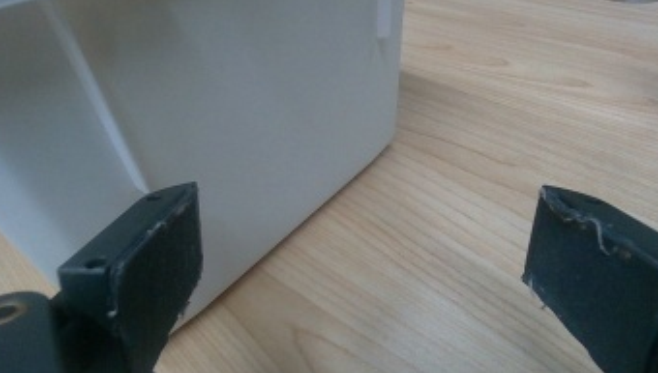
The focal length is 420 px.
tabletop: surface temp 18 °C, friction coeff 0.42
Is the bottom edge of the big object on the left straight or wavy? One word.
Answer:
Straight
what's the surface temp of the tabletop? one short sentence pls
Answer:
The tabletop's surface temperature is 18 °C.
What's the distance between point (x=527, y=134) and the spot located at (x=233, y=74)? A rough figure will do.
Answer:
7 in
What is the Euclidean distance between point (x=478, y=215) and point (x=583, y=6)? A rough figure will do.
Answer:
10 in
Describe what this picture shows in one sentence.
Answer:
A wrist camera view of two worn black gripper fingers open above a light wood-grain surface, with a large white box-like object on the left.
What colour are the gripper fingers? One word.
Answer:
Black
